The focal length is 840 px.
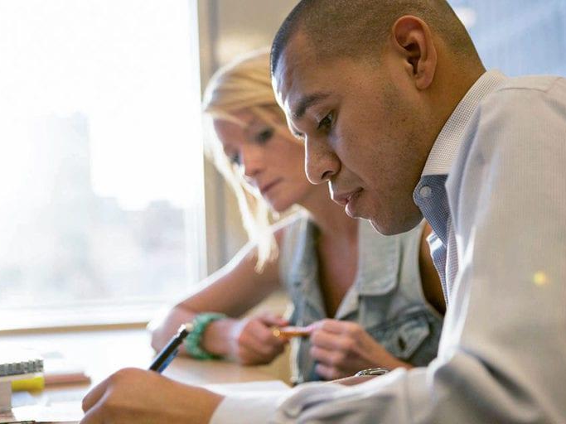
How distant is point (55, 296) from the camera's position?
280cm

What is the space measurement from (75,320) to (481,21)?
1.69 metres

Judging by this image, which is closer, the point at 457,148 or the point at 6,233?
the point at 457,148

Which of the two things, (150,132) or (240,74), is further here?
(150,132)

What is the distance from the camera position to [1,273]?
2.76 meters

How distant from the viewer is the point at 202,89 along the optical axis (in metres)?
2.61

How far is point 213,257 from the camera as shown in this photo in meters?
2.64

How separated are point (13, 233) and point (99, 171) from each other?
1.12 feet

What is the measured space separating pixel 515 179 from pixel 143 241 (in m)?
2.28

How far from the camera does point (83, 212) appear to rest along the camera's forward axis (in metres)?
2.78

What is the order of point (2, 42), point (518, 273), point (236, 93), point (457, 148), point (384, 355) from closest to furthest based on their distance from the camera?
point (518, 273), point (457, 148), point (384, 355), point (236, 93), point (2, 42)

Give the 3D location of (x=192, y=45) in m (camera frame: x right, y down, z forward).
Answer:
(-0.29, -0.53, 2.68)

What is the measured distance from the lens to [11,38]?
270cm

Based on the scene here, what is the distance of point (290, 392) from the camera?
0.72 meters

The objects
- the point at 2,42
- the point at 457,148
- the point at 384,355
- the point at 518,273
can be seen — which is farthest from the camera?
the point at 2,42

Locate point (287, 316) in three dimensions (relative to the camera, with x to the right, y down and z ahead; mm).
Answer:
(12, 256, 2039)

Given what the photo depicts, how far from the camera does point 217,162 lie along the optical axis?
230 cm

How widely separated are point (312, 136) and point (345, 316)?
0.90 meters

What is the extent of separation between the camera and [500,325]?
0.58 metres

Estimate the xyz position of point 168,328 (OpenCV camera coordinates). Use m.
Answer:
(-0.27, 0.28, 2.01)

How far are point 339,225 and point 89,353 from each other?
2.32 ft

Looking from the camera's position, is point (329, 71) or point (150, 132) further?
point (150, 132)

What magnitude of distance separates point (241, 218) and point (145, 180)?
1.27 ft
